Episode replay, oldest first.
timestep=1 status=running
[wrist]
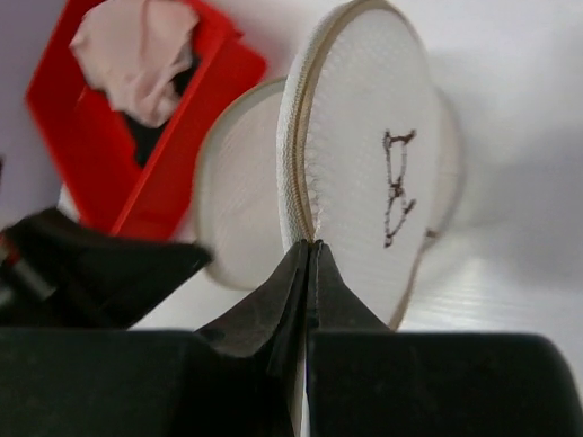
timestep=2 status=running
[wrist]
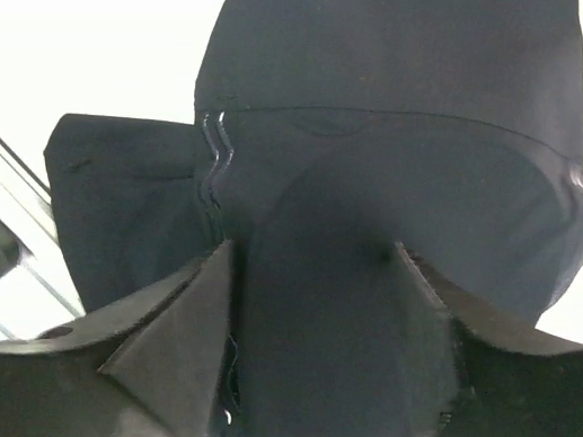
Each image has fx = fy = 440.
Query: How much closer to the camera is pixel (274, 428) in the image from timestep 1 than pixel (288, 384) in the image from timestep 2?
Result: 0.104 m.
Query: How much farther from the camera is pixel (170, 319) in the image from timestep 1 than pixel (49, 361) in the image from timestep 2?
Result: 0.480 m.
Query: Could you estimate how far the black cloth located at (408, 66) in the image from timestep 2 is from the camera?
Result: 0.158 m.
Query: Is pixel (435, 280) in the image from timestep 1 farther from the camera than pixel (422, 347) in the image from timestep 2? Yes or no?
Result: Yes.
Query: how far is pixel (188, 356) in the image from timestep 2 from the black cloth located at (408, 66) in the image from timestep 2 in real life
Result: 0.123 m.
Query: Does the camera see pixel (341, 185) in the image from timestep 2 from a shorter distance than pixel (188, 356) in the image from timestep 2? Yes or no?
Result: No.
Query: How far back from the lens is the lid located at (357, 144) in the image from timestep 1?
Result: 0.175 m.
